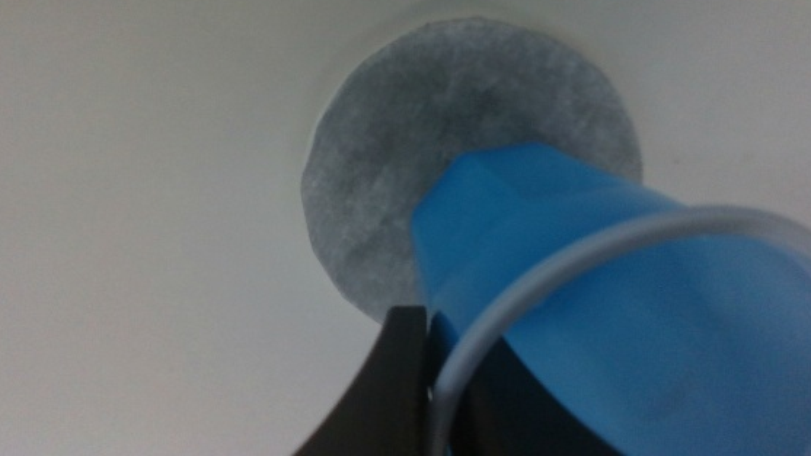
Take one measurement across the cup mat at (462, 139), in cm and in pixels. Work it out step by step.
Real size ≈ 8.1 cm
Opposite edges: (308, 226), (595, 66)
Size in pixels = sqrt((595 - 308)^2 + (226 - 66)^2) = 329 px
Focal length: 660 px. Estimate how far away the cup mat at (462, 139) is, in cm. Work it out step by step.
Depth = focal length * real size / size in pixels = 660 * 8.1 / 329 = 16.2 cm
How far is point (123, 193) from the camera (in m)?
0.168
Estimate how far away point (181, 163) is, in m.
0.166
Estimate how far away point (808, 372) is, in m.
0.185
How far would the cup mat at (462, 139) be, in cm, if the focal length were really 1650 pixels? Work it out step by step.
Depth = focal length * real size / size in pixels = 1650 * 8.1 / 329 = 40.6 cm
